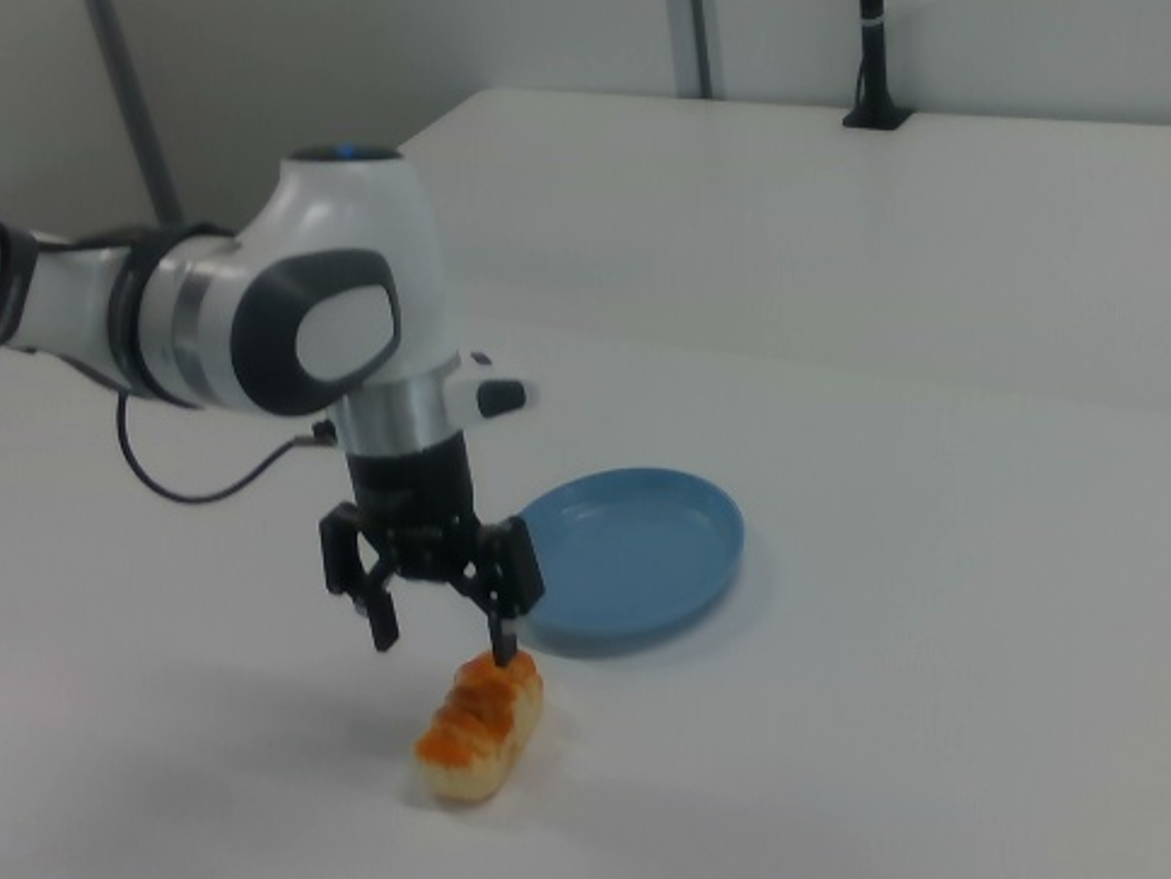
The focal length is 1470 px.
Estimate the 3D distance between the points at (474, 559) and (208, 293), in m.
0.27
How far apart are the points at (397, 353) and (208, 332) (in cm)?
12.4
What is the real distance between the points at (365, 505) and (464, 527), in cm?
6.4
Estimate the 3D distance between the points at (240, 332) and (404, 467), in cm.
16.4
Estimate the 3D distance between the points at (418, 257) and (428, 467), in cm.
13.3
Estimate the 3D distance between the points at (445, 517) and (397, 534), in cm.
4.9
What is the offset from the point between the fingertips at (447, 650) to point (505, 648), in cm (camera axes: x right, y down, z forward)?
4.2, -0.6, -2.9
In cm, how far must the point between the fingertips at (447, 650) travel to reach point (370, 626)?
5.6
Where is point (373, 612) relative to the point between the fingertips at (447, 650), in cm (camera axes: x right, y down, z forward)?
-5.0, -2.7, -0.6
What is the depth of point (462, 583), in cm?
94.0
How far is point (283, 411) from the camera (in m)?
0.79
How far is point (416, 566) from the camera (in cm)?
95.6
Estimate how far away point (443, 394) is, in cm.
88.6
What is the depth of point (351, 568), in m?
1.00
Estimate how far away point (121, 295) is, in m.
0.81
